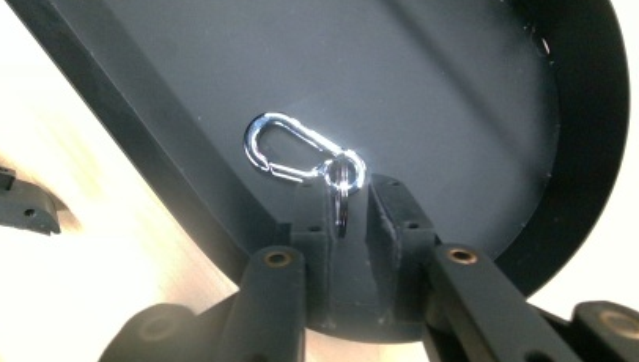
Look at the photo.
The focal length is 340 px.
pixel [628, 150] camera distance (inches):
5.7
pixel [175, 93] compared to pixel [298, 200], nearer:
pixel [298, 200]
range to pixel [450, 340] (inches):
2.6
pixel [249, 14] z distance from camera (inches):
5.3
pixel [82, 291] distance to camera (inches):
5.3
